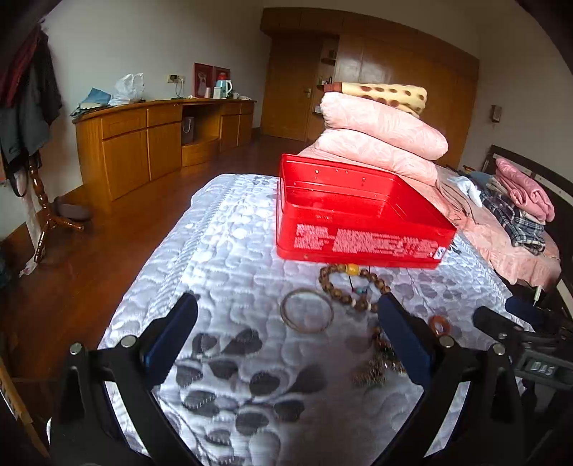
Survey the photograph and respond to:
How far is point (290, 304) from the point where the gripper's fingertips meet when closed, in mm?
73

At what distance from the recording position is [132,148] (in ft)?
3.645

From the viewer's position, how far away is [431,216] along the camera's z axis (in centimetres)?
30.2

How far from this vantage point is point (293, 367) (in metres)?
0.145

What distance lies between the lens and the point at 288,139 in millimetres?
3673

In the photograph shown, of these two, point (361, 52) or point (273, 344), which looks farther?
point (361, 52)

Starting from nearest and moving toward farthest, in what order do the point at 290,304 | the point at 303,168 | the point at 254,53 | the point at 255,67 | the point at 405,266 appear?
the point at 290,304 → the point at 405,266 → the point at 303,168 → the point at 254,53 → the point at 255,67

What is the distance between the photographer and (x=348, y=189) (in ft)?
1.443

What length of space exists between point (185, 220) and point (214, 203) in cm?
6.4

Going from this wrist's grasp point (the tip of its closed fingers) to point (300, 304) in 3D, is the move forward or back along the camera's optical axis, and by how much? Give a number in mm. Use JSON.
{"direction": "forward", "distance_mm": 69}

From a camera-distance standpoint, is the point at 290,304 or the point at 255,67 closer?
the point at 290,304

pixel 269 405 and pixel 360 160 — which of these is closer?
pixel 269 405

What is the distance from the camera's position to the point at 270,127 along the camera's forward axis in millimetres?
3785

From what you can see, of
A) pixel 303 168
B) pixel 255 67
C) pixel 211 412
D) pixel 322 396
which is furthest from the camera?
pixel 255 67

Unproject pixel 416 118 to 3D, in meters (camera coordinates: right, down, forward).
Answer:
(0.624, -0.567, 0.828)

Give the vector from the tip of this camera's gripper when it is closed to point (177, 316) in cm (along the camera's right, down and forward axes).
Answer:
(-4.6, -0.1, -5.1)

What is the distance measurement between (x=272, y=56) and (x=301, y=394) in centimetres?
451.7

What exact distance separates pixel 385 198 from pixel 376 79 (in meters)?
3.238

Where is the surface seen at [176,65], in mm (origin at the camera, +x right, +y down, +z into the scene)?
(-1138, -1728, 1516)

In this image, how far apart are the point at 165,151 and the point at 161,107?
0.355m

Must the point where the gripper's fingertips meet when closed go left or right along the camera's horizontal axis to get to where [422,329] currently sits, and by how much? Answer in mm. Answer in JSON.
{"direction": "right", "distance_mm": 54}

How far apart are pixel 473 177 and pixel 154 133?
2.870 meters

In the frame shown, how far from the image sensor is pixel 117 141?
97.0 centimetres

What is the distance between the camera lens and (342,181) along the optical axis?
432 millimetres

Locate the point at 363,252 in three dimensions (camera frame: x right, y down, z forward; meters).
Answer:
(0.088, 0.019, 0.247)

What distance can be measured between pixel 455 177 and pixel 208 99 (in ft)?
6.814

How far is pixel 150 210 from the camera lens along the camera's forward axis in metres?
1.209
